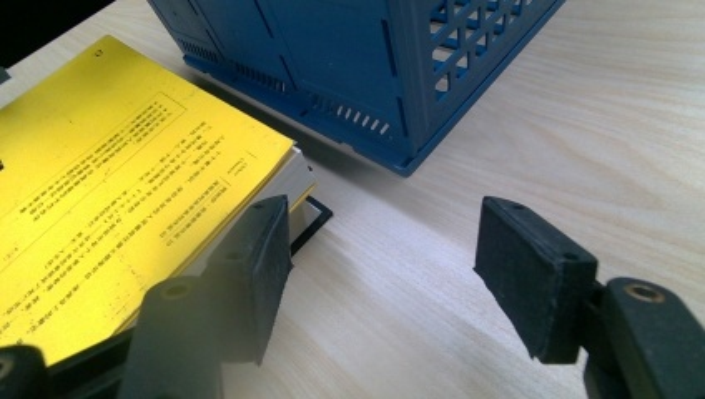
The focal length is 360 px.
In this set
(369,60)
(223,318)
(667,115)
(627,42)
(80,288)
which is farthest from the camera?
(627,42)

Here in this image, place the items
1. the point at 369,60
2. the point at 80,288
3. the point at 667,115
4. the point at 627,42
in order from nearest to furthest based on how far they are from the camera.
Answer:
the point at 80,288
the point at 369,60
the point at 667,115
the point at 627,42

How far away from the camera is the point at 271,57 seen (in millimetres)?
207

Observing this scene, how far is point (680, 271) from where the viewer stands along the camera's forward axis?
13.3 centimetres

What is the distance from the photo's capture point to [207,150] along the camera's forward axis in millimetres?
149

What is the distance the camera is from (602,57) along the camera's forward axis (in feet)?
0.66

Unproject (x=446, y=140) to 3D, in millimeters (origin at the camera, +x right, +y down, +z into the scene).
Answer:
(51, -32, 196)

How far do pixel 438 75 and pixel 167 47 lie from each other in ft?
0.98

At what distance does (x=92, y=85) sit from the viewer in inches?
8.43

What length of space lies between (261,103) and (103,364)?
0.22m

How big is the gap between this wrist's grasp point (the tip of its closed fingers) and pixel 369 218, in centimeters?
6.7

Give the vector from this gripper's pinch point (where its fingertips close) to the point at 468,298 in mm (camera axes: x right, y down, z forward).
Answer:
(38, 34, 34)

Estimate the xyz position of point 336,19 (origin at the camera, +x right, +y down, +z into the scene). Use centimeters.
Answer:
(-0.6, -7.2, 14.4)

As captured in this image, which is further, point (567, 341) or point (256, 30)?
point (256, 30)

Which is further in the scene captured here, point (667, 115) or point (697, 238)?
point (667, 115)

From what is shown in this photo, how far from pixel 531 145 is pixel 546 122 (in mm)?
18

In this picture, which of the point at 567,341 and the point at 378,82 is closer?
the point at 567,341

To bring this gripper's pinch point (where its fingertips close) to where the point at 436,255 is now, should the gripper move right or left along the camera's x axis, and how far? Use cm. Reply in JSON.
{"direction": "right", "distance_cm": 2.9}

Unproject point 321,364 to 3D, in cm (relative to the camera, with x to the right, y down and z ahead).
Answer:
(-1.2, 6.7, 14.5)

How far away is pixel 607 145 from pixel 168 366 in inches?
7.71

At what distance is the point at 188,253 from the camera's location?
0.394 ft

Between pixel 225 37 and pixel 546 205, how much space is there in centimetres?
21.1

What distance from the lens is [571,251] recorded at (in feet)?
0.23

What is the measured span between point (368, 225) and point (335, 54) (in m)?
0.08

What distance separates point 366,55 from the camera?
0.15 meters

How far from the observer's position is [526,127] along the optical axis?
18.7 cm

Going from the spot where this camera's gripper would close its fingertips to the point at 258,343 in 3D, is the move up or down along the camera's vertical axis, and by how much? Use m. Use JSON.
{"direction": "down", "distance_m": 0.023}
